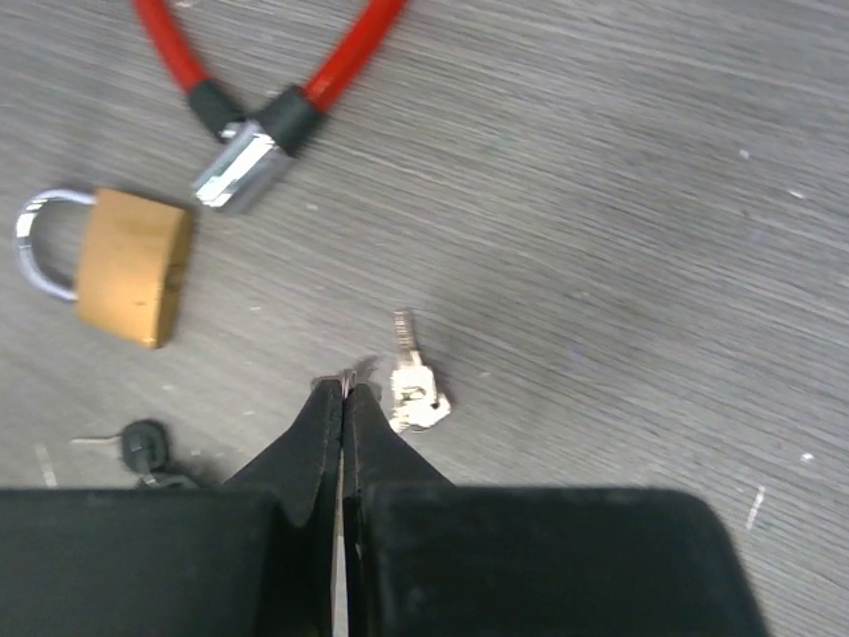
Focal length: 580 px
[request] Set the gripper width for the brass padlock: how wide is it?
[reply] about 0.064m
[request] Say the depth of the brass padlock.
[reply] about 0.267m
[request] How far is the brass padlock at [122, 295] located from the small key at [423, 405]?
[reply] about 0.147m
